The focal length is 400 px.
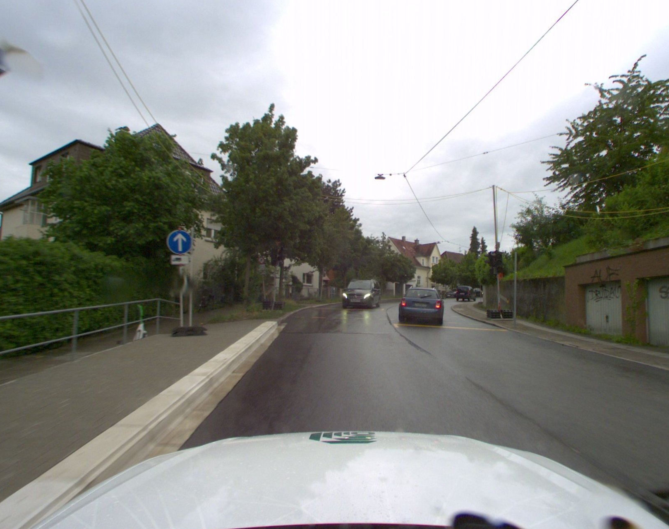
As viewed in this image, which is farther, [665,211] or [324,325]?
[665,211]

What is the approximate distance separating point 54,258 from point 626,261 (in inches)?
615

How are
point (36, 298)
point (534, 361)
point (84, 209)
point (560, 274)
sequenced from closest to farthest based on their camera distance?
1. point (534, 361)
2. point (36, 298)
3. point (84, 209)
4. point (560, 274)

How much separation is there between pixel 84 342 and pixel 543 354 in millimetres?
11415

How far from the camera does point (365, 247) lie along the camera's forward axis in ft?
124

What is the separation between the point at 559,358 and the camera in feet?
27.5

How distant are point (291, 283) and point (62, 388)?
36.5m

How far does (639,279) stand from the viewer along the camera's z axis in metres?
11.8

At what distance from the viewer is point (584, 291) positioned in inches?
576

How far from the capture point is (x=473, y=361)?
7647mm

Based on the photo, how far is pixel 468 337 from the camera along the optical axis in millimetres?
11368

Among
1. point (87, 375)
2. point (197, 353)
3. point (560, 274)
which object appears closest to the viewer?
point (87, 375)

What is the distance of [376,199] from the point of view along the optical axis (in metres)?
19.0

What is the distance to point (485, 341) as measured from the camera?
10.8 metres

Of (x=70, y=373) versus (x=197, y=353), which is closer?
(x=70, y=373)

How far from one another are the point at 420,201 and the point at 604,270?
8.02 meters

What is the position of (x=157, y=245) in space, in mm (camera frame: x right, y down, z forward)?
(-7330, -781, 16697)

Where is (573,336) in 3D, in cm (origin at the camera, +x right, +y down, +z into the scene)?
(756, 228, 1260)

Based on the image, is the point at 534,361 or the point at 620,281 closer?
the point at 534,361

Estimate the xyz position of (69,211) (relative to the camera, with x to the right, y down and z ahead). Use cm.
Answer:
(-1008, -197, 1540)

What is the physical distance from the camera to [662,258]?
11.0m

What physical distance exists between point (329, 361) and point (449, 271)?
59538 mm

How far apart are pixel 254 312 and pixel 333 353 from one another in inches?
341
